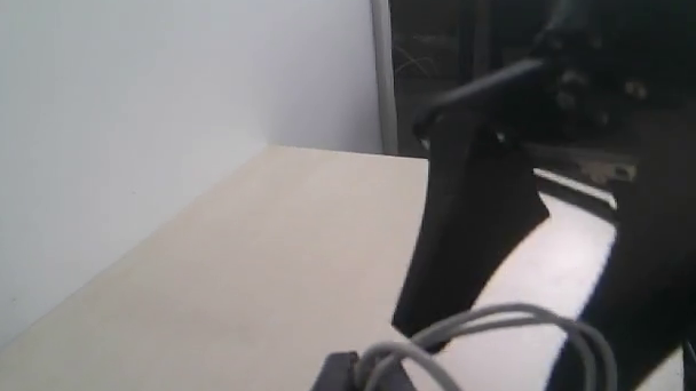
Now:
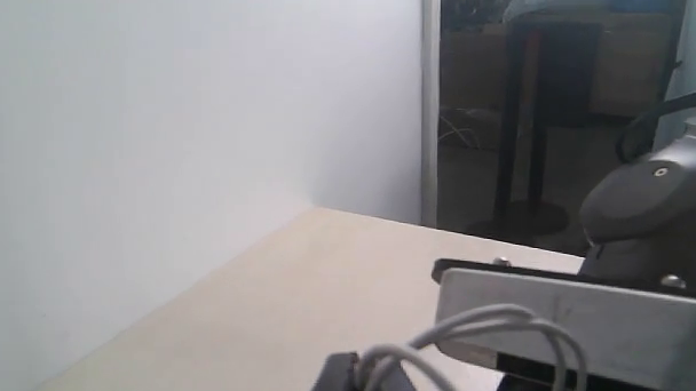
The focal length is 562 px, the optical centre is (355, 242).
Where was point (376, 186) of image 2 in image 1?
[332, 121]
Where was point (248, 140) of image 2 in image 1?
[189, 77]
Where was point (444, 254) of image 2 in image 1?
[406, 182]
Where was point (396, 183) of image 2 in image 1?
[354, 116]
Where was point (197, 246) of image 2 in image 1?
[147, 195]
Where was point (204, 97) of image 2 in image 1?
[133, 32]
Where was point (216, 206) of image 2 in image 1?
[163, 151]
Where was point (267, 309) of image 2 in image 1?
[228, 253]
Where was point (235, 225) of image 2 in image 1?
[185, 171]
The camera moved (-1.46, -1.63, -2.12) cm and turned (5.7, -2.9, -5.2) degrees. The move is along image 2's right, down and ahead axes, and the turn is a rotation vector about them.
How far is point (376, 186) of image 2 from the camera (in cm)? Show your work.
In image 1: (332, 121)
Lens distortion: small
Without the rotation = (332, 121) rotated by (-5.7, 2.9, 5.2) degrees = (369, 178)
Disparity in y = 178 - 186 = -8 px, too small to triangulate
Depth: about 136.5 cm
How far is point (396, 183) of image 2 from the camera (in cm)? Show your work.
In image 1: (354, 116)
Lens distortion: small
Without the rotation = (354, 116) rotated by (-5.7, 2.9, 5.2) degrees = (391, 175)
Disparity in y = 175 - 183 = -8 px, too small to triangulate
Depth: about 147.2 cm
